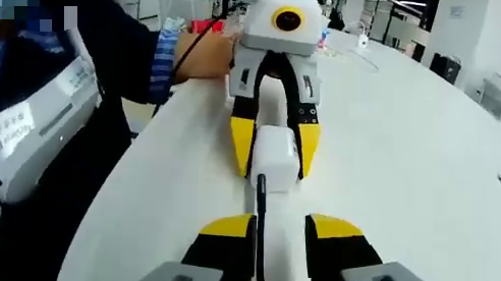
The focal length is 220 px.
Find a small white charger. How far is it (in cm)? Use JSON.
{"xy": [276, 160], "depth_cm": 16.1}
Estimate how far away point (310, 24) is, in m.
0.190
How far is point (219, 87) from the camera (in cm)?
32.8
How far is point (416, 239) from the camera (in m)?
0.146
